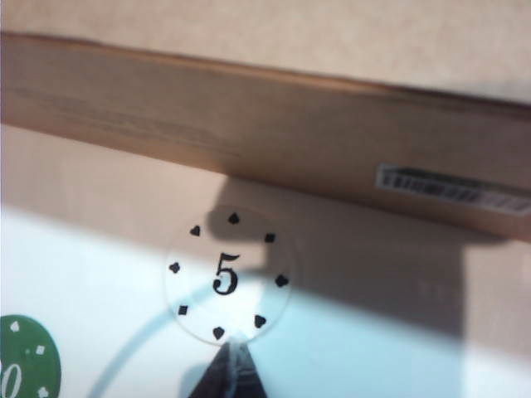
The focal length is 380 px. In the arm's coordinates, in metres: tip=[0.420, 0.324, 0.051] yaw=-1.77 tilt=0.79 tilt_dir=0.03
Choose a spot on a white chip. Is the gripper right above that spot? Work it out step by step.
White chip: at (225, 277)
Where the gripper would land: (246, 339)
Gap right in the picture ≈ -0.007 m
Gap up in the picture ≈ 0.017 m
Picture right, in the arm's axes = (cos(yaw), sin(yaw)) = (cos(-1.77), sin(-1.77)) = (-0.198, -0.980)
Picture up, in the arm's axes = (-sin(yaw), cos(yaw)) = (0.980, -0.198)
Move = gap right * picture right + gap up * picture up = -0.007 * (-0.198, -0.980) + 0.017 * (0.980, -0.198) = (0.018, 0.003) m
Goal = tip + move = (0.420, 0.324) + (0.018, 0.003) = (0.438, 0.327) m
Length of the move = sqrt(0.018^2 + 0.003^2) = 0.018 m
Lined up (within 0.02 m)? 0.018 < 0.02, so yes
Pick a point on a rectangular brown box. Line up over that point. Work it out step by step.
Rectangular brown box: at (248, 115)
Where the gripper would land: (246, 339)
Gap right in the picture ≈ 0.015 m
Gap up in the picture ≈ 0.042 m
Picture right, in the arm's axes = (cos(yaw), sin(yaw)) = (cos(-1.77), sin(-1.77)) = (-0.198, -0.980)
Picture up, in the arm's axes = (-sin(yaw), cos(yaw)) = (0.980, -0.198)
Move = gap right * picture right + gap up * picture up = 0.015 * (-0.198, -0.980) + 0.042 * (0.980, -0.198) = (0.038, -0.023) m
Goal = tip + move = (0.420, 0.324) + (0.038, -0.023) = (0.458, 0.301) m
Length of the move = sqrt(0.038^2 + (-0.023)^2) = 0.044 m
Lined up to begin with (within 0.02 m)? 0.044 >= 0.02, so no
